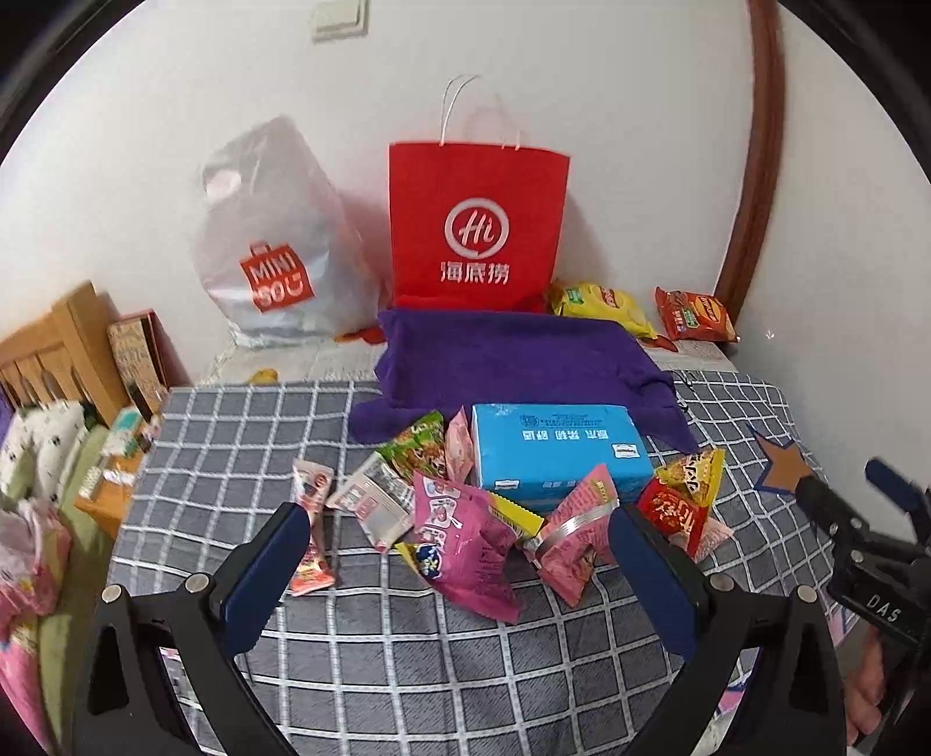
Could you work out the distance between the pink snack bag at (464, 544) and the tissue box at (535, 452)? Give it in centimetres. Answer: 10.1 centimetres
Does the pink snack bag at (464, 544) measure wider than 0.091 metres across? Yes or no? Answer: no
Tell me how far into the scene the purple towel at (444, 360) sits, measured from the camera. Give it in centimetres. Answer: 45.3 centimetres
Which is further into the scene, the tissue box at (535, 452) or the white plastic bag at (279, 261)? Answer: the white plastic bag
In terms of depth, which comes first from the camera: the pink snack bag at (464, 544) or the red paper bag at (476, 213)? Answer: the pink snack bag
